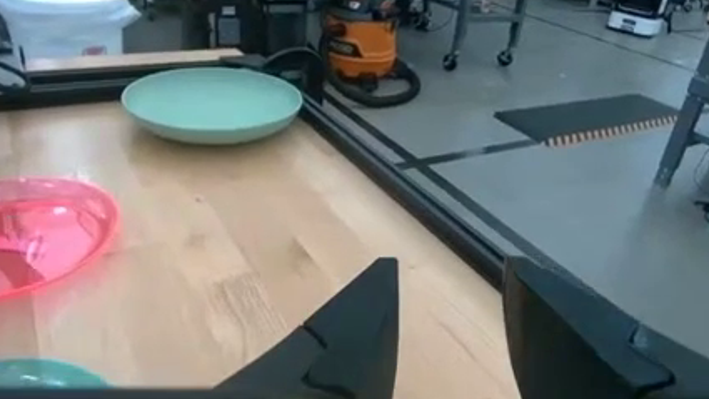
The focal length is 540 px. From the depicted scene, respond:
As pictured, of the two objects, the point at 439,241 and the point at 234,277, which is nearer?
the point at 234,277

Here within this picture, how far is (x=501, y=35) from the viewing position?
4.788m

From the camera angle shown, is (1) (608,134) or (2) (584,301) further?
(1) (608,134)

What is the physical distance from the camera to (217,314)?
1.228ft

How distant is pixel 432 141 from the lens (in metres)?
2.791

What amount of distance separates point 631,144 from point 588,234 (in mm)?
1156

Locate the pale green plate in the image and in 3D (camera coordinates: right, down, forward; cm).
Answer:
[212, 106], at (-16.9, -11.3, 66.4)

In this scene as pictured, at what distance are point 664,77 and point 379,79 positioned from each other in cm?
253.2

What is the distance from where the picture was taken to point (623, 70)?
4.248 meters

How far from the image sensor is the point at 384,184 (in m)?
0.540

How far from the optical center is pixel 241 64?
76.7 cm

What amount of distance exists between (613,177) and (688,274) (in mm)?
769

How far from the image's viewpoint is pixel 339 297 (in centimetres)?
8.5

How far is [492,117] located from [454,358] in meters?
2.952

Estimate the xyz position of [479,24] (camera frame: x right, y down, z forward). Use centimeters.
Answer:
(120.5, -168.3, 508.8)

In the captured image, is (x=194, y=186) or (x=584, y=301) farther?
(x=194, y=186)

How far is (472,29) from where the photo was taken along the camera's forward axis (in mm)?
4928

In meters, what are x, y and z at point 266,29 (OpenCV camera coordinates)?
(-0.473, -0.920, 2.947)
